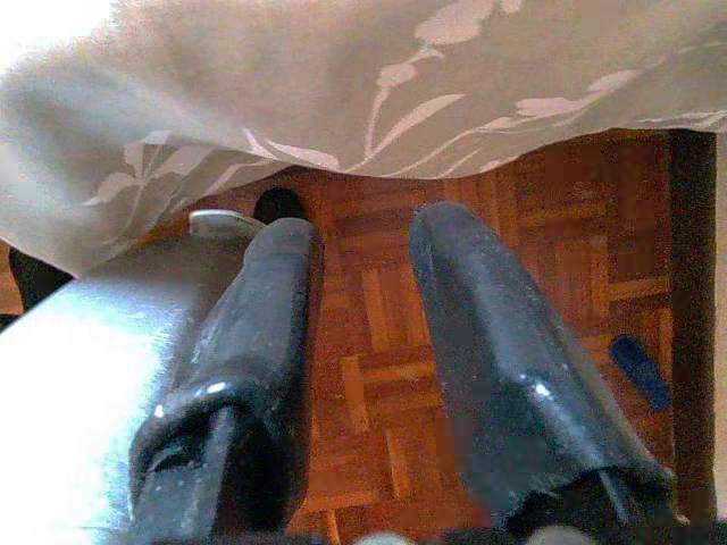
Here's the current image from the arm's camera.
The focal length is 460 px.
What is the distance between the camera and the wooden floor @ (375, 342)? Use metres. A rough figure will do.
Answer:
Approx. 0.68 metres
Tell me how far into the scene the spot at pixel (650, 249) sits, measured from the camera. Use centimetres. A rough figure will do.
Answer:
Approx. 67 centimetres
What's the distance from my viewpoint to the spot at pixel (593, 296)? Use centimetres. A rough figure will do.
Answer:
Approx. 68 centimetres
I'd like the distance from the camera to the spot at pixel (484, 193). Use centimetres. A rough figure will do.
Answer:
Approx. 64 centimetres
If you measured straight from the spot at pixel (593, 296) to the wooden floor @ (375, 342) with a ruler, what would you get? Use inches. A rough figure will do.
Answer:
Approx. 13 inches
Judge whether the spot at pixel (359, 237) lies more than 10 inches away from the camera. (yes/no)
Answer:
Yes
